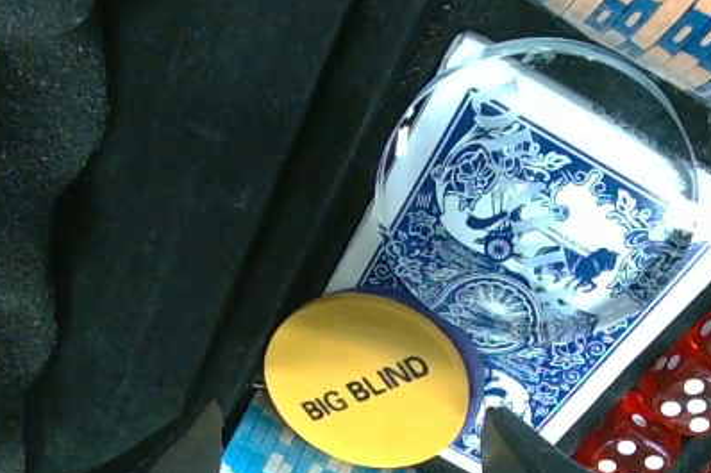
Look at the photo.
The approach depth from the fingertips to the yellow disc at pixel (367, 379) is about 0.4 in.
